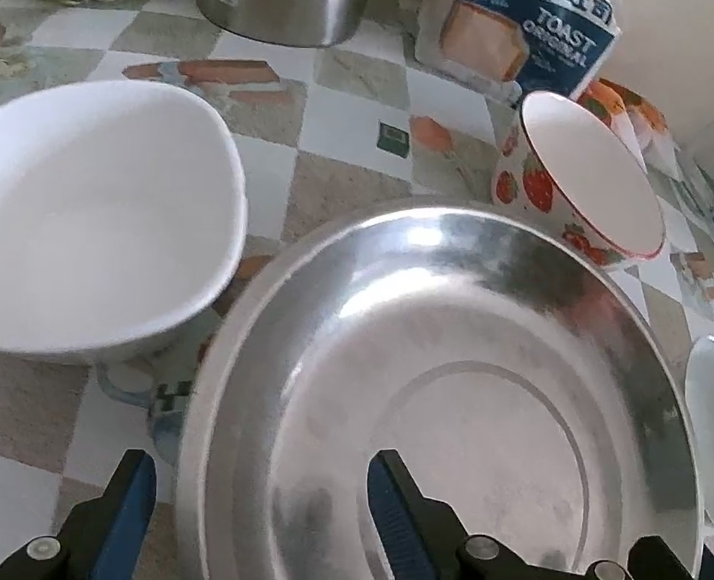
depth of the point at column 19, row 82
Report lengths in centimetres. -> The camera is 20.7 cm from the point at column 19, row 82.
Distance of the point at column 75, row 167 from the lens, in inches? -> About 6.5 in from the camera.
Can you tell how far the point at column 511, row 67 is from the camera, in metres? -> It's roughly 0.306 m from the lens.
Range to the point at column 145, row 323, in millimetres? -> About 113 mm.
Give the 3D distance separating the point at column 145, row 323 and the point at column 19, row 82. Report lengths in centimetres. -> Somewhere around 22.4 cm.
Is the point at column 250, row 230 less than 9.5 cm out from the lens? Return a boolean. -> false
